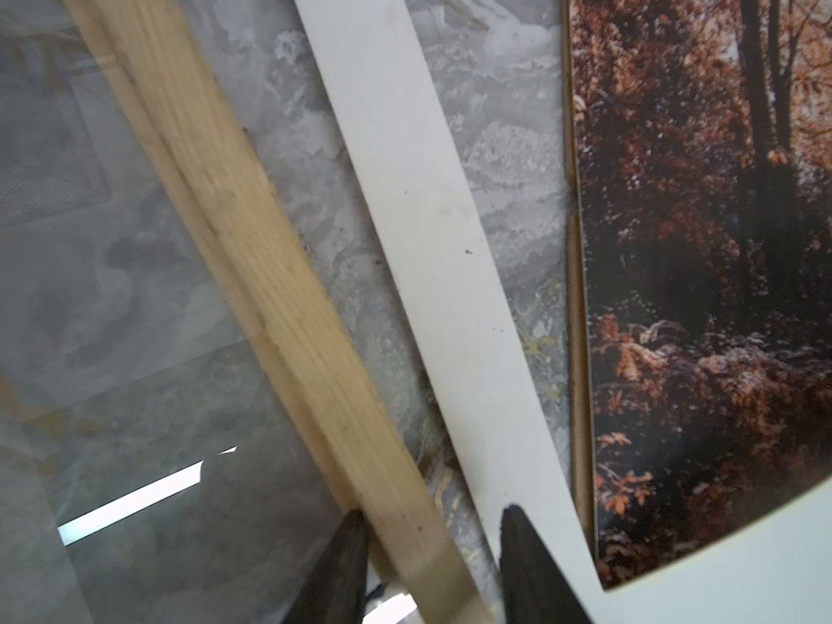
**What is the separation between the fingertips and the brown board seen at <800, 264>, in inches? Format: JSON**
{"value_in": 6.3}

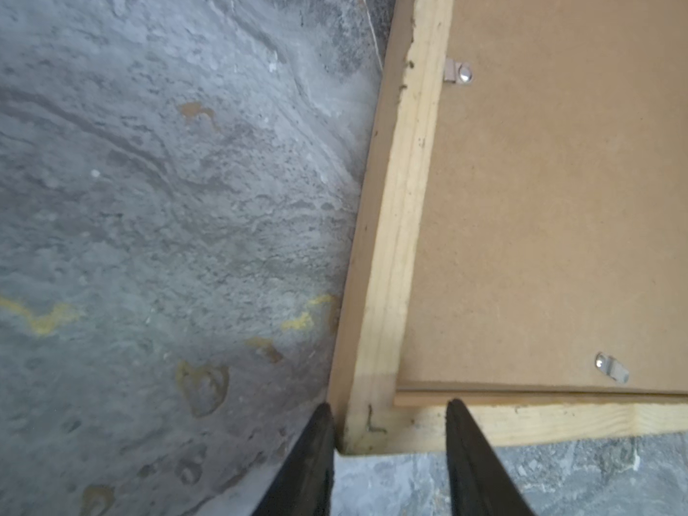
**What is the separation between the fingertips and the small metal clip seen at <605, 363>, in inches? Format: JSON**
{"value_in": 4.9}

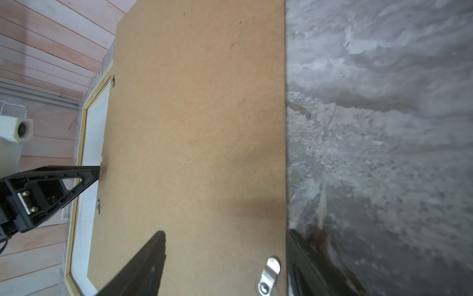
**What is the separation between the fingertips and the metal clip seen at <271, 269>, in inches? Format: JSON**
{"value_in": 1.4}

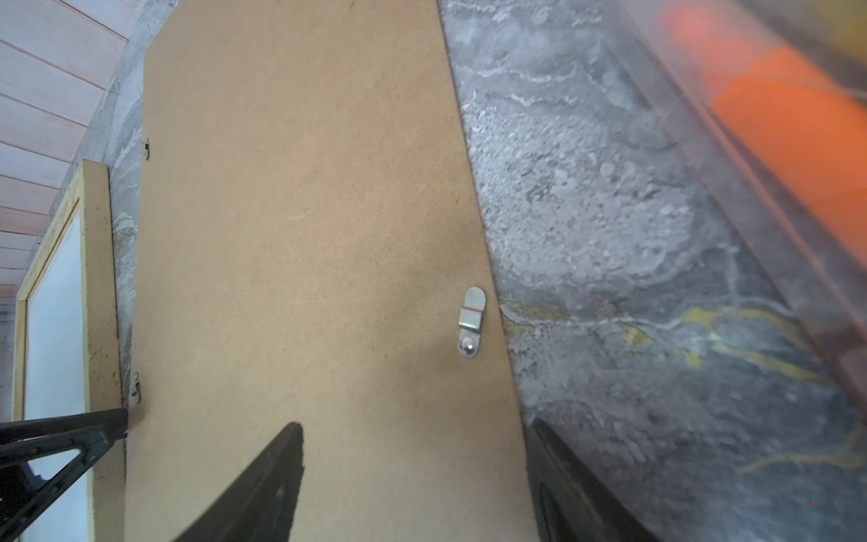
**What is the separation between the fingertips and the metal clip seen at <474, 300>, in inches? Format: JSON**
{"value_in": 1.9}

